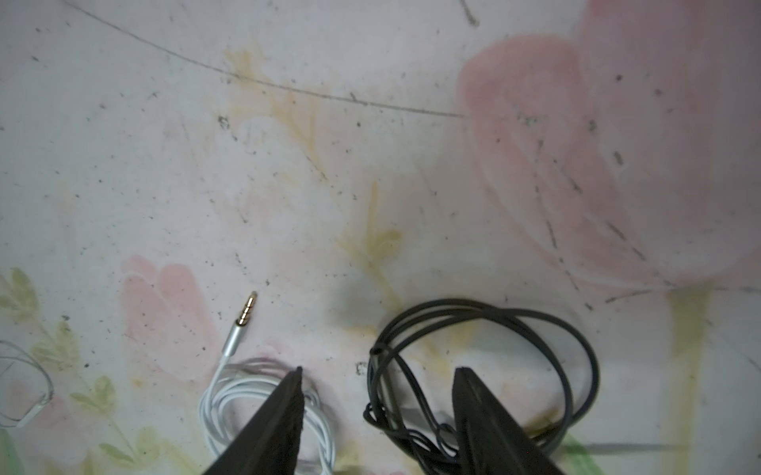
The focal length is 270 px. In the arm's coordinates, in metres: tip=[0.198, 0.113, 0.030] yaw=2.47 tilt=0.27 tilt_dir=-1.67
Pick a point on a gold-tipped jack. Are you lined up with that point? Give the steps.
Gold-tipped jack: at (244, 317)
Spot straight below the gripper: (384, 351)
Gap right in the image ≈ -0.065 m
Gap up in the image ≈ 0.007 m
Image right, in the arm's axes = (cos(yaw), sin(yaw)) = (cos(2.47), sin(2.47)) = (-0.783, 0.622)
Image up, in the arm's axes = (-sin(yaw), cos(yaw)) = (-0.622, -0.783)
Move = gap right × image right + gap up × image up = -0.065 × (-0.783, 0.622) + 0.007 × (-0.622, -0.783) = (0.047, -0.046) m
New position = tip + move = (0.198, 0.113) + (0.047, -0.046) = (0.245, 0.067) m
Length of the move = √(0.047² + (-0.046)²) = 0.066 m
Lined up (within 0.02 m)? 0.066 ≥ 0.02, so no
